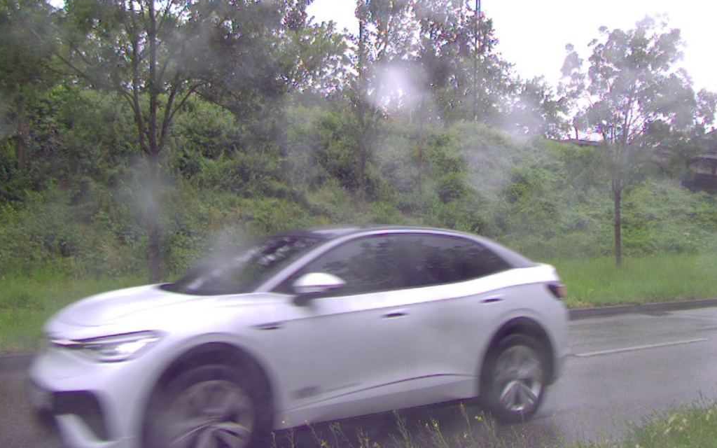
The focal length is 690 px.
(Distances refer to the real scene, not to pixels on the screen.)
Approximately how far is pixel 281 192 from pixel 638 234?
555 inches

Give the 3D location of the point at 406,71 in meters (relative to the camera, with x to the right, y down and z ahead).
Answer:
(1.73, -5.46, 25.67)

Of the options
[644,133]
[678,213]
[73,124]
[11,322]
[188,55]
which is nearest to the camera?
[11,322]

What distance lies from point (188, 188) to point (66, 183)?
345 centimetres

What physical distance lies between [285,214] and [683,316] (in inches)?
427

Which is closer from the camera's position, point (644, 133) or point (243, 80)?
point (243, 80)

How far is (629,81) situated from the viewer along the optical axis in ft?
71.8

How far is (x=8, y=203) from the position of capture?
16.1 meters

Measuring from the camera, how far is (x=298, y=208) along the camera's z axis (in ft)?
70.6

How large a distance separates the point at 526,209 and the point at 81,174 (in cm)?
1657

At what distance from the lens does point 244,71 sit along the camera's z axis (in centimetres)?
1138

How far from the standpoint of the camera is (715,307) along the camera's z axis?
17.7 m

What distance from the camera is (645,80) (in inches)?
799

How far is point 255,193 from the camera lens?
2060 centimetres

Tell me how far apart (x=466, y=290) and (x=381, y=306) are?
0.86 meters

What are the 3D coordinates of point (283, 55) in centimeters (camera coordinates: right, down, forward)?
(-122, -262, 1107)

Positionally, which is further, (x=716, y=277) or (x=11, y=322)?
(x=716, y=277)

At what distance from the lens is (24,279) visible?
13191mm

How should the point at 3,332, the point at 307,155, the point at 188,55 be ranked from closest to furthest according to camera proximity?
the point at 3,332 → the point at 188,55 → the point at 307,155

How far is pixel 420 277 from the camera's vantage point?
5056mm

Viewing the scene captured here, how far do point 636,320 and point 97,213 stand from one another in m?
13.6

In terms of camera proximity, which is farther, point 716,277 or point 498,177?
point 498,177

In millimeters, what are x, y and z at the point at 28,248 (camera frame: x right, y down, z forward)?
(-7358, 514, 14801)
